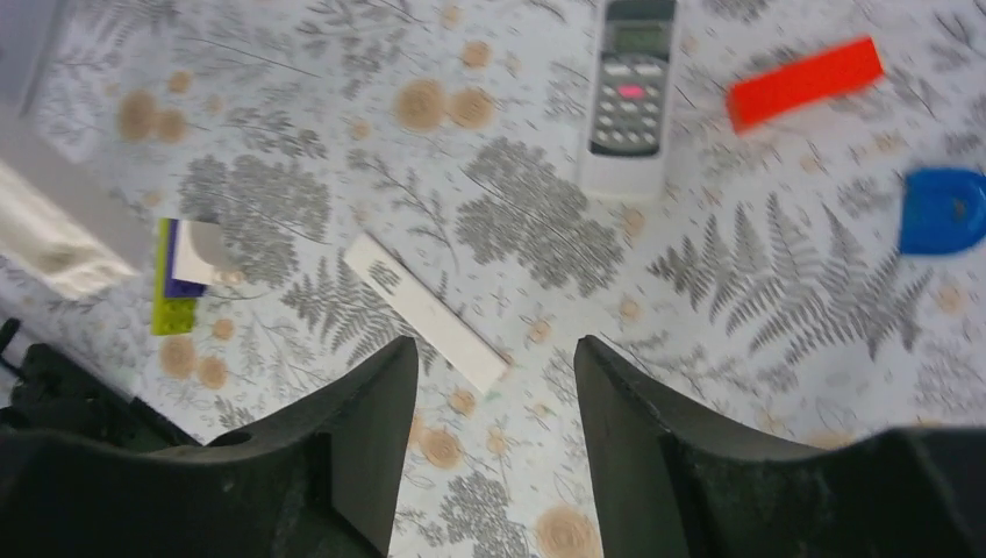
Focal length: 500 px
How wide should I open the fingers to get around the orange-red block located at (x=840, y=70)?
1.0 inches, roughly.
